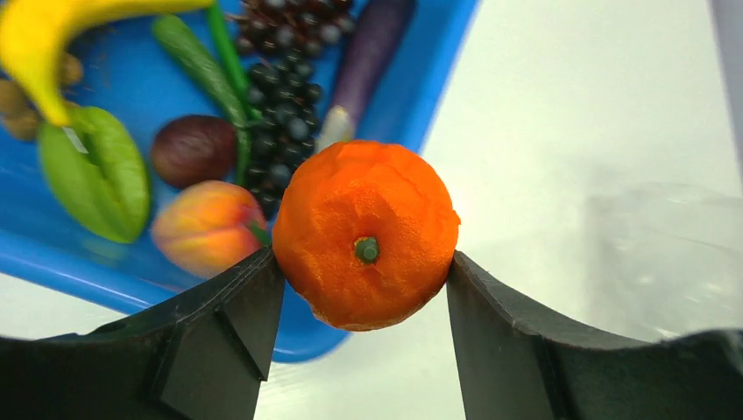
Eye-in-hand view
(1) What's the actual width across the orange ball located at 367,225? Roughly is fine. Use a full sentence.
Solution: Edge to edge, the orange ball located at 367,225 spans 61 millimetres.
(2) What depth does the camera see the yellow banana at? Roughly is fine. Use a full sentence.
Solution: The camera is separated from the yellow banana by 227 millimetres.
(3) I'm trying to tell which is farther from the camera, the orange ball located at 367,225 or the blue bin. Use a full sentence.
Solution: Comparing the blue bin and the orange ball located at 367,225, the more distant object is the blue bin.
